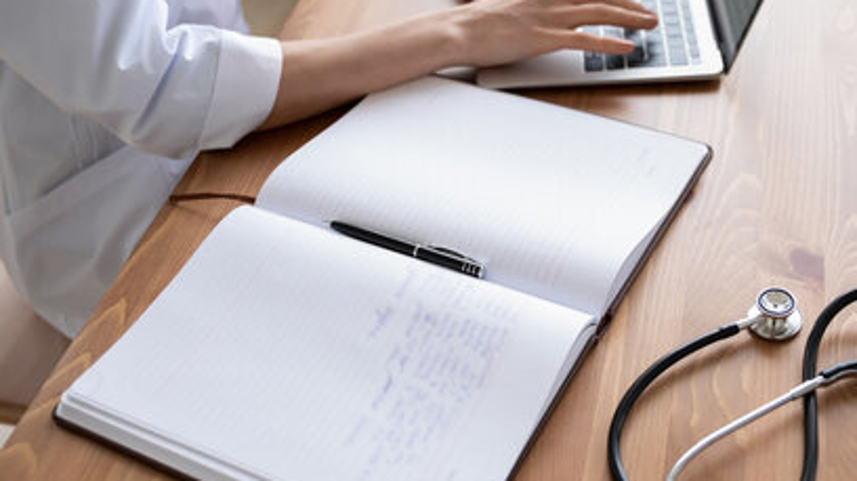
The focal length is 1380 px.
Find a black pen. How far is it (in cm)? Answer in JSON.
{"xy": [414, 251], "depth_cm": 107.5}
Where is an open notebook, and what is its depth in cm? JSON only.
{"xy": [379, 326], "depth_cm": 101.6}
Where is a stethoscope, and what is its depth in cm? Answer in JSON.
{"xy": [788, 326], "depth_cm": 104.7}
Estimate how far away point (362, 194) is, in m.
1.11
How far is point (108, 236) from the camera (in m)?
1.32
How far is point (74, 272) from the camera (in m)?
1.33
